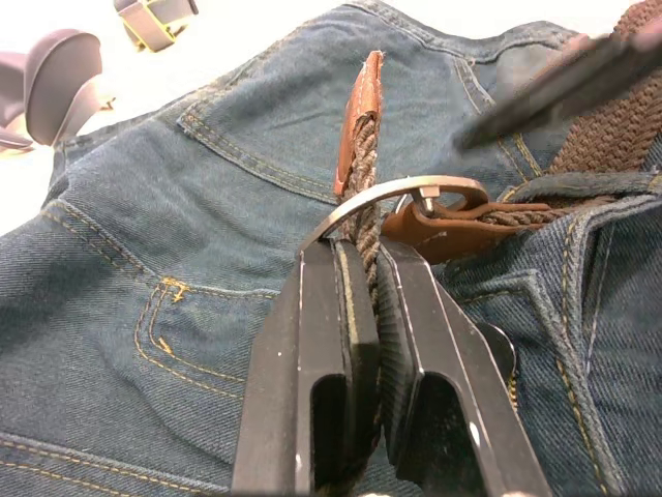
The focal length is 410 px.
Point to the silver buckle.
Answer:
(399,196)

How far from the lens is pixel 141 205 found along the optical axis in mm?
204

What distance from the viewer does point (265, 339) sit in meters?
0.06

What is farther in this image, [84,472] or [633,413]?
[84,472]

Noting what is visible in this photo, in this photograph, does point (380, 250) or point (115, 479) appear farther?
point (115, 479)

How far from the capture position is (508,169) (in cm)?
17.3

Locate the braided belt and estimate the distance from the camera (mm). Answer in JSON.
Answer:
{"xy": [363, 176], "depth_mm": 90}

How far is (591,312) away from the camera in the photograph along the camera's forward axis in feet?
0.34

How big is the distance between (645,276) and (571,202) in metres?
0.04

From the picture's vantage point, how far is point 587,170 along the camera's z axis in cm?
14.0

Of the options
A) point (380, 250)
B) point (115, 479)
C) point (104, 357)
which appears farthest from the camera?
point (104, 357)

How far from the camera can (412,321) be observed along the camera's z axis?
0.210 ft

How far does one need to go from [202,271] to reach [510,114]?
13.8 centimetres

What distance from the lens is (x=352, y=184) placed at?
0.309ft

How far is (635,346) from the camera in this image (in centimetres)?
9.7

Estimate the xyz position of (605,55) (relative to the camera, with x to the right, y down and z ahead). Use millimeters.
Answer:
(74, -51, 107)

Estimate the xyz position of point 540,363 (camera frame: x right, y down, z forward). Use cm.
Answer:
(5.1, 2.8, 9.7)

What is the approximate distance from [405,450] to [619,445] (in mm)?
60

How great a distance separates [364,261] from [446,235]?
0.03m
